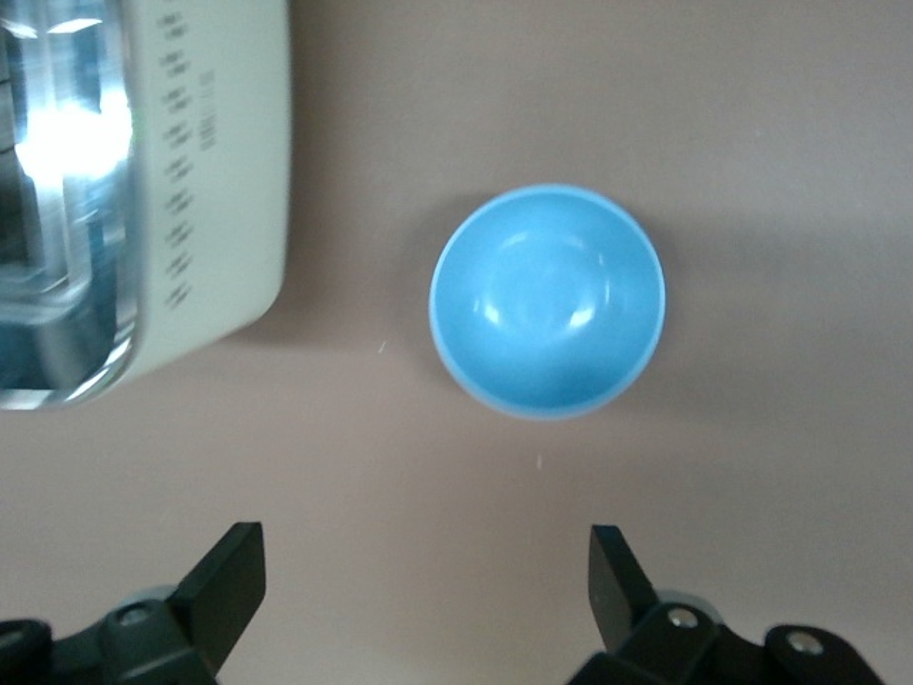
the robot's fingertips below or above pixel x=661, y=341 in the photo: below
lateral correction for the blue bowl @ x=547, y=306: right
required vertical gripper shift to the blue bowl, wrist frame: up 2.9 inches
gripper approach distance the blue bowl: 7.8 inches
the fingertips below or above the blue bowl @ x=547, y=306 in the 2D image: below
